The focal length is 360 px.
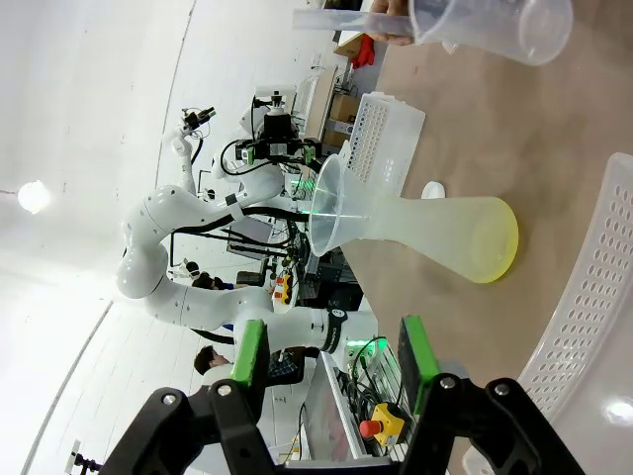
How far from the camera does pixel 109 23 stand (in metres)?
3.252

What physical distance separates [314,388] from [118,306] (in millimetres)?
2967

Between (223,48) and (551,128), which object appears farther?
(223,48)

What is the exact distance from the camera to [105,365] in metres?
2.616

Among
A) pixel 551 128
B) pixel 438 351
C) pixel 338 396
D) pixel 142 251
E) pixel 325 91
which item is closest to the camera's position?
pixel 551 128

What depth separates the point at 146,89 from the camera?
3721mm

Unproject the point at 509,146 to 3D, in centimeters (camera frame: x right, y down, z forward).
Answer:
(24.0, -12.0, 39.5)

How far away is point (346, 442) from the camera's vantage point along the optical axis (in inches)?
34.59

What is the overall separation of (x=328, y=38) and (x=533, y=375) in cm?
474.2

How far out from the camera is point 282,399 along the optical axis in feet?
8.820

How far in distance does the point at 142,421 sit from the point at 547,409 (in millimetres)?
319

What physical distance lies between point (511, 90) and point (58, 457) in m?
2.928

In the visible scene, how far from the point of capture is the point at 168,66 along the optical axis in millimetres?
3698

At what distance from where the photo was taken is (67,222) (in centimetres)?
398.1

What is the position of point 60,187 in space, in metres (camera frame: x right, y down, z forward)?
(-3.400, -0.718, 3.804)

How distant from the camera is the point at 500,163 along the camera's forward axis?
409 mm

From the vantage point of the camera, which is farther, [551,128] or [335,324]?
[335,324]

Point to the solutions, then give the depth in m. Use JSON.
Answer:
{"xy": [500, 252], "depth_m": 0.355}
